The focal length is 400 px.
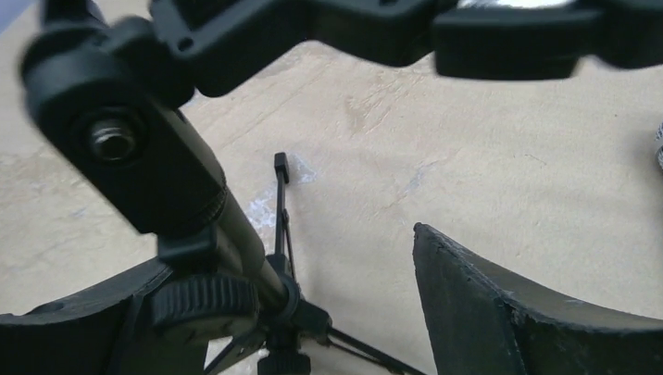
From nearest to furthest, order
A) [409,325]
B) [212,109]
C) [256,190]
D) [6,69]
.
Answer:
[409,325] < [256,190] < [212,109] < [6,69]

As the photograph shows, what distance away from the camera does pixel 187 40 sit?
0.197 ft

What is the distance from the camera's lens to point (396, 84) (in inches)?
12.03

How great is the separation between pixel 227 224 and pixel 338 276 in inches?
5.83

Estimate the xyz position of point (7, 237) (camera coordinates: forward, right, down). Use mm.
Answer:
(272, -226, 35)

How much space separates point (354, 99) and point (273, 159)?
77mm

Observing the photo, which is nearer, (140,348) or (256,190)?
(140,348)

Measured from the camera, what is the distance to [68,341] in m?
0.06

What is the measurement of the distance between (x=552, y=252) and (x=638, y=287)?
44 millimetres

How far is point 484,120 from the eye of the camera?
0.28 metres

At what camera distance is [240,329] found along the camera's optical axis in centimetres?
9.2

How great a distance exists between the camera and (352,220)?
0.25m

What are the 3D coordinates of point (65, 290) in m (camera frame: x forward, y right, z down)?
(0.248, -0.169, 0.065)

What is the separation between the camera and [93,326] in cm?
6.1

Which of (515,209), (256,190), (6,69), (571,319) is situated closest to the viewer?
(571,319)

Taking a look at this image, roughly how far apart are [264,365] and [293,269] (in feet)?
0.26

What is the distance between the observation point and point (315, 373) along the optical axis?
0.694 feet

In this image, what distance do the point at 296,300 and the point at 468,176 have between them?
0.15m

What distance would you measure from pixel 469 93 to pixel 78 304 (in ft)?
0.92

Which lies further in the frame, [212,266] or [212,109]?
[212,109]

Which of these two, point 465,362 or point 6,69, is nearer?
point 465,362

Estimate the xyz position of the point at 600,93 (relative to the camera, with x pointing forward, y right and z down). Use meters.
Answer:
(0.283, 0.188, -0.065)

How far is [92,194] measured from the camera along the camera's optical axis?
28.3 cm
